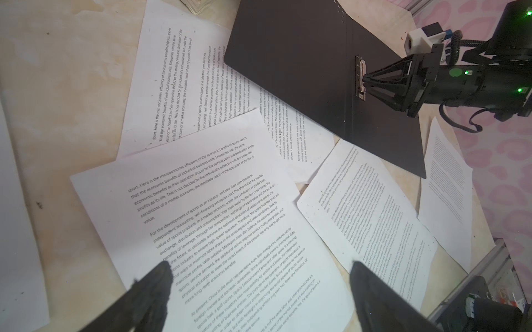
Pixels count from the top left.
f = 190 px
**Which direction, left or right, aligns the end effector with the sheet at (353, 203)?**
Right, no doubt.

**Tell me the distance from the viewpoint to the sheet at (353, 203). (Unit: centimeters)**
The depth is 30.5 centimeters.

